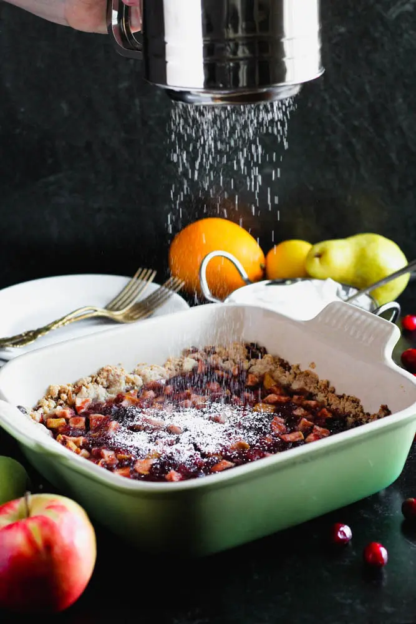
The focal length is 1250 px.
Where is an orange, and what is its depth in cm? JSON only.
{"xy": [217, 267], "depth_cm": 110.7}
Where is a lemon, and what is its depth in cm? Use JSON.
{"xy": [287, 259], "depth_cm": 112.8}
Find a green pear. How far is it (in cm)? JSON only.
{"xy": [360, 263], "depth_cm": 110.5}
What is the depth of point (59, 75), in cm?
111.6
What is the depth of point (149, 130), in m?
1.145
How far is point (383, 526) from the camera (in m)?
0.808
